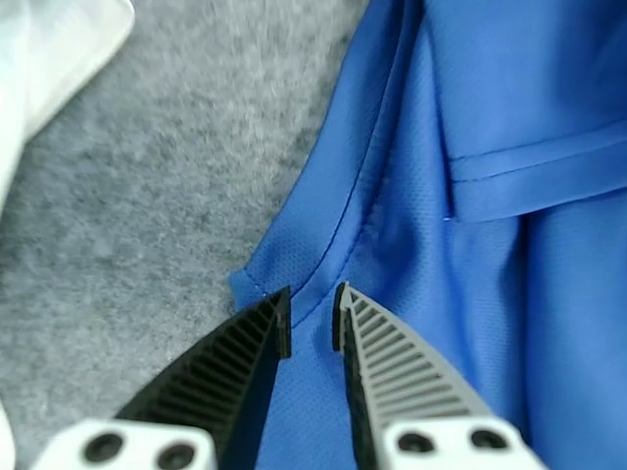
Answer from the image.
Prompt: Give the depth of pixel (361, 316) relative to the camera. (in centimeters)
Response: 11.2cm

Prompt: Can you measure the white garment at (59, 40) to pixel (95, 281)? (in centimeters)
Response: 7.2cm

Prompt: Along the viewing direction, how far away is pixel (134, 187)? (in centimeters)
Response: 13.9cm

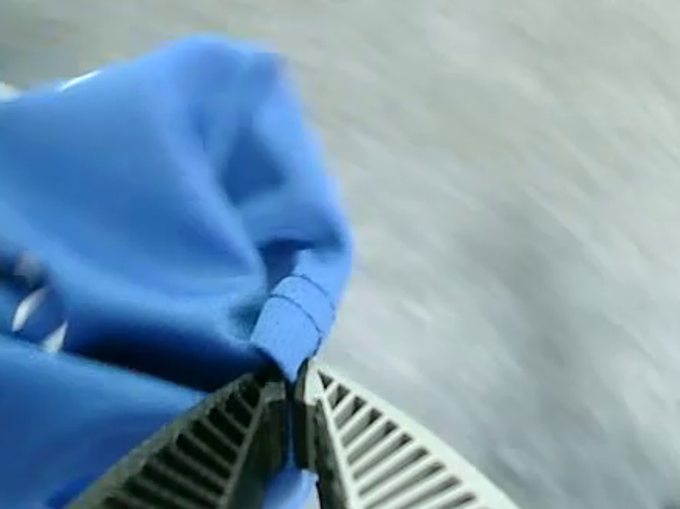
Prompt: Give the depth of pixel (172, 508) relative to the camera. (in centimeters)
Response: 9.1cm

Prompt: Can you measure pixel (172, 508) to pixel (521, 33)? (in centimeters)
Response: 28.4cm

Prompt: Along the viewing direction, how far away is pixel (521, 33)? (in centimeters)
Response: 32.0cm

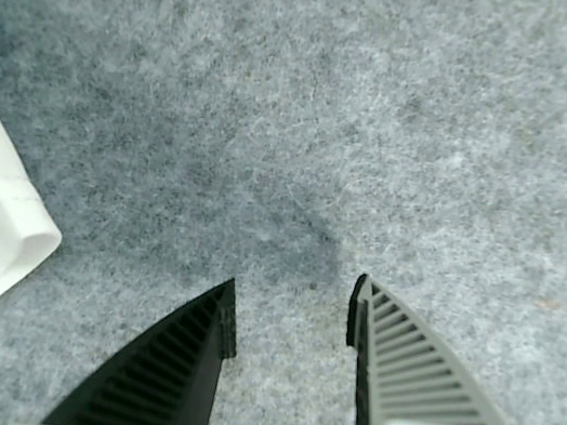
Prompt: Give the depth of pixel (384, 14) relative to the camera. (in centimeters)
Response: 12.6cm

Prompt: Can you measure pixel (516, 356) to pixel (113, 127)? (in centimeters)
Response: 12.6cm

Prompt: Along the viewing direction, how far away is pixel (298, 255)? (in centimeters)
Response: 13.5cm

